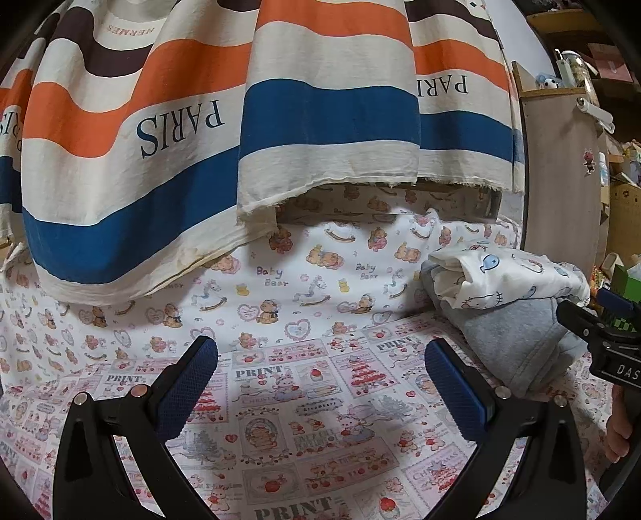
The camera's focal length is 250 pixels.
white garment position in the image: (509, 275)
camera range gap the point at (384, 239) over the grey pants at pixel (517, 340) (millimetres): 136
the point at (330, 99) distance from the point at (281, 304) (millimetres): 249
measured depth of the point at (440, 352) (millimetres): 91
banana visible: no
